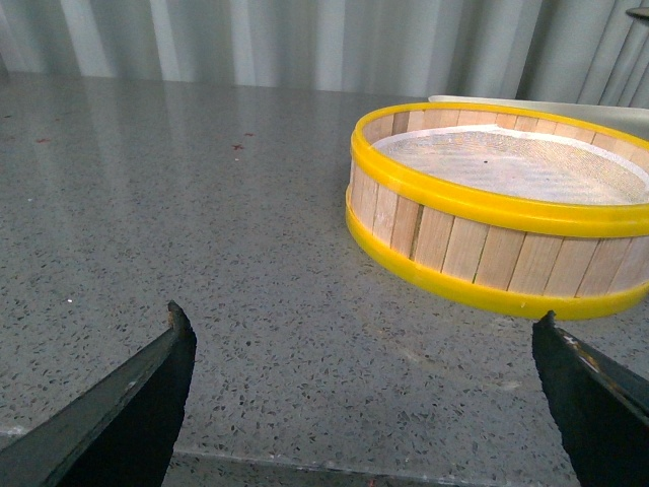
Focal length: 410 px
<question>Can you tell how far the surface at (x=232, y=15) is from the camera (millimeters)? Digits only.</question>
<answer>675</answer>
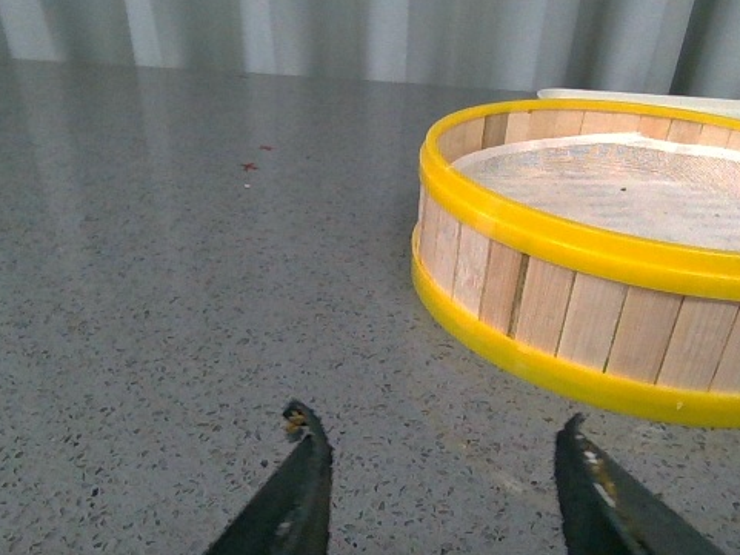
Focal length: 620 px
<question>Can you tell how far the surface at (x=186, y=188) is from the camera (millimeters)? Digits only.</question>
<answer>410</answer>
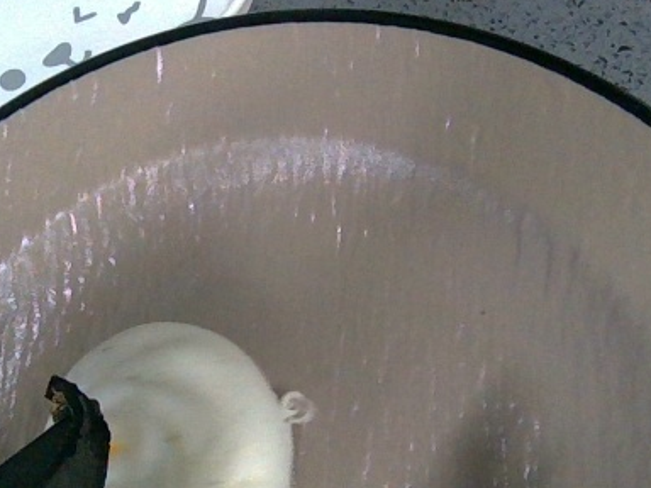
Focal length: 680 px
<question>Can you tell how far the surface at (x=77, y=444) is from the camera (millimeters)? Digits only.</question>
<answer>86</answer>
